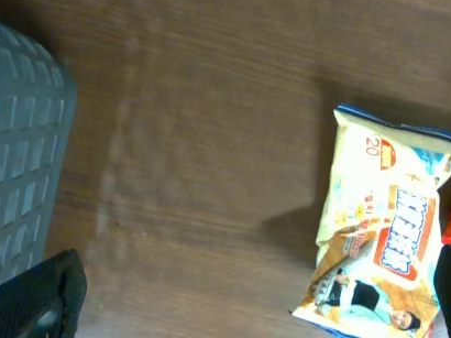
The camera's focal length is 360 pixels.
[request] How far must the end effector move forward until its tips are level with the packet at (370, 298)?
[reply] 5.9 in
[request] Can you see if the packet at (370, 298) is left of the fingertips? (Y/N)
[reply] N
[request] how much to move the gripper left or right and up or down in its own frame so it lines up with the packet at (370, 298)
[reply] 3.7 in right; 7.5 in down
